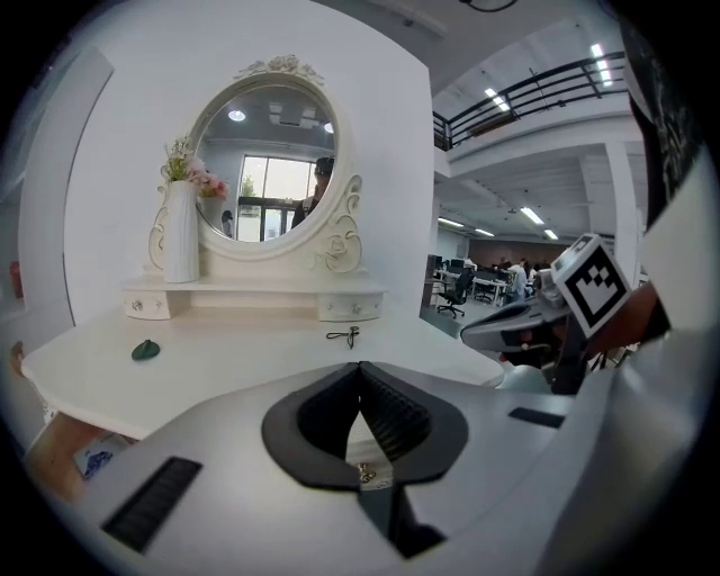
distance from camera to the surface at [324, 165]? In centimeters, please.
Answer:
46cm
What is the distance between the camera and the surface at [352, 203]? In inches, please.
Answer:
19in
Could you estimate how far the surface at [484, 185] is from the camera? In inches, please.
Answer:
108in
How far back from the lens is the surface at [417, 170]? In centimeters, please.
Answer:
58cm
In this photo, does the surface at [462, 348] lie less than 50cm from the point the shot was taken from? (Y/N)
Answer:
Y
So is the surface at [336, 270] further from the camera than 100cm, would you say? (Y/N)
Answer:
N
